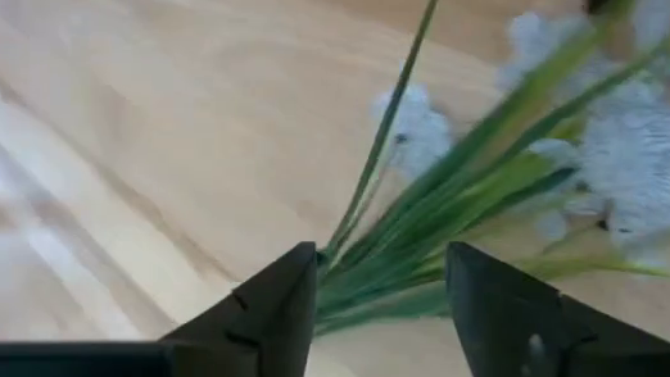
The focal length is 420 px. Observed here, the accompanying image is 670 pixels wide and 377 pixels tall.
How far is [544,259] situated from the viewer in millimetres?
139

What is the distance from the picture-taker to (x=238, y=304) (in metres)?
0.071

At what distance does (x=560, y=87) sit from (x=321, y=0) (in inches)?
4.46

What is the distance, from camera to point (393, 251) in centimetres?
16.5

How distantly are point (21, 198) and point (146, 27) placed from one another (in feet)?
0.596

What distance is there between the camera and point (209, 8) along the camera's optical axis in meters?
0.232

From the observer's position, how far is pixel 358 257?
173mm

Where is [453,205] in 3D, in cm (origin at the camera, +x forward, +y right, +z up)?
(15.3, 4.4, -0.6)

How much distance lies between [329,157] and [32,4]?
31.4 cm

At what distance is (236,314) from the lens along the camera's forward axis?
6.7 cm

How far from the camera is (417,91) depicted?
0.167m

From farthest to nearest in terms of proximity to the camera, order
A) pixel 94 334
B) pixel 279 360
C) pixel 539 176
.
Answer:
pixel 94 334, pixel 539 176, pixel 279 360

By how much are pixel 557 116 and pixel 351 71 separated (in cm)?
8.6

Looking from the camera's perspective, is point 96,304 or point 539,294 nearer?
point 539,294

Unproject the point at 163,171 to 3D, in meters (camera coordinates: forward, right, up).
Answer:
(0.242, -0.100, 0.010)

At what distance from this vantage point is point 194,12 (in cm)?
23.7

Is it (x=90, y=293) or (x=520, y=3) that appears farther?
(x=90, y=293)

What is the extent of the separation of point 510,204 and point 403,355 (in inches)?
2.85

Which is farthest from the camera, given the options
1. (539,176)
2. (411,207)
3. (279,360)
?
(411,207)

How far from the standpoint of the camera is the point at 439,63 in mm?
163

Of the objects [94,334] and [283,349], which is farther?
[94,334]

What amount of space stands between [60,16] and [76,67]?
50 millimetres

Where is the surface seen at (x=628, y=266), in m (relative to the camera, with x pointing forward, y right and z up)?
(0.128, 0.092, -0.024)
